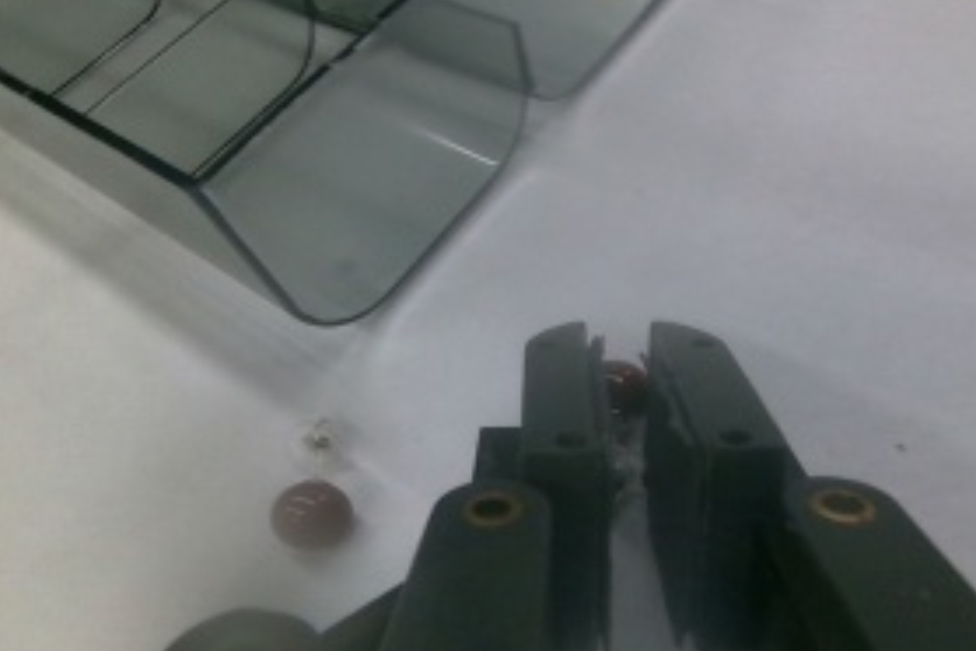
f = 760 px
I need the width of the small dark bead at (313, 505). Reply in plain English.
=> To grasp the small dark bead at (313, 505), the gripper must open about 11 millimeters.
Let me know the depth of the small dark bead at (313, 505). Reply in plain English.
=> Relative to the camera, the small dark bead at (313, 505) sits at a depth of 107 millimeters.
